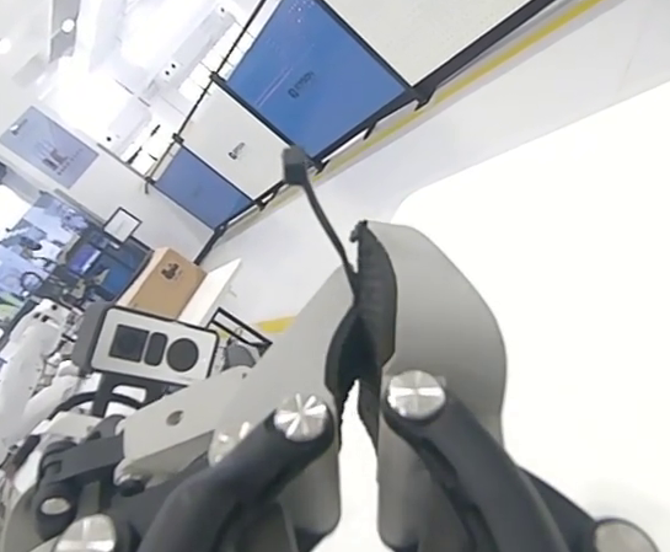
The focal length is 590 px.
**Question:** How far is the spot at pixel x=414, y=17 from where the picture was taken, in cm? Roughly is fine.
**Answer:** 274 cm, roughly.

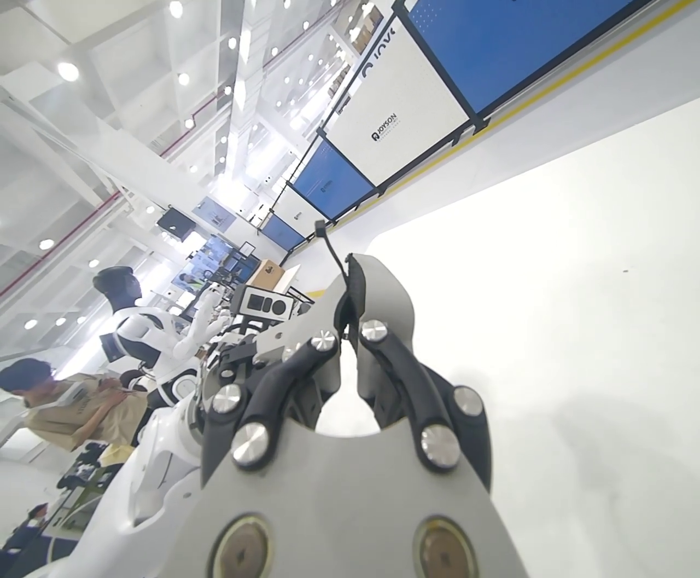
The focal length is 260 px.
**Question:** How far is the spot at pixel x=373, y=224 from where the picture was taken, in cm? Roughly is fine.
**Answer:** 270 cm, roughly.

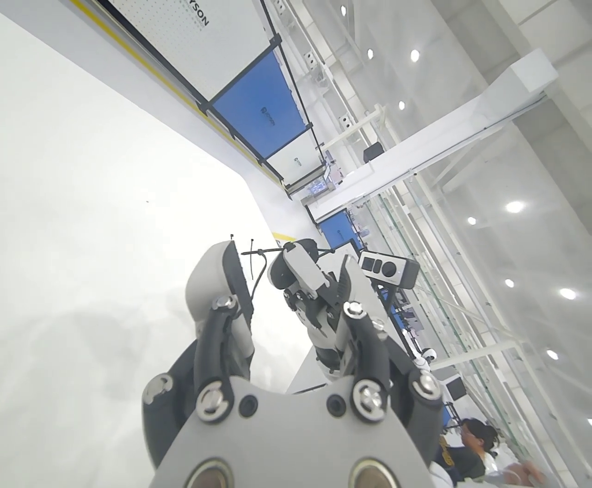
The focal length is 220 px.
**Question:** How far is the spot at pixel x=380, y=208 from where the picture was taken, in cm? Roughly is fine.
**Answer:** 492 cm, roughly.

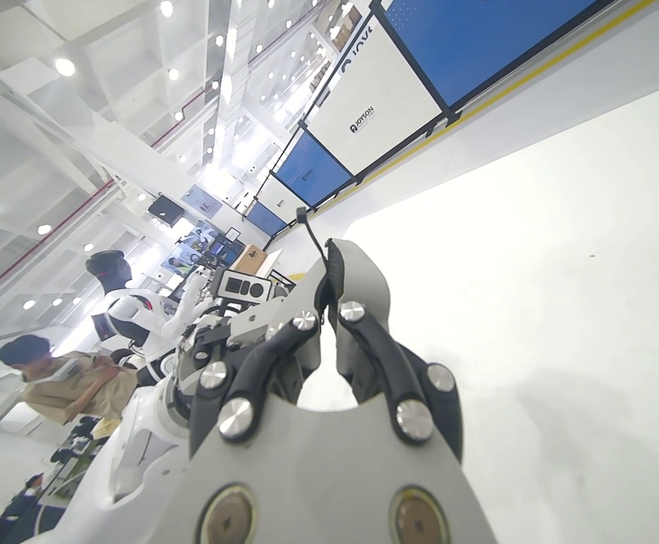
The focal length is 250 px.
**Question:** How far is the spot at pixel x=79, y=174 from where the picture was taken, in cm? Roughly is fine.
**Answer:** 458 cm, roughly.

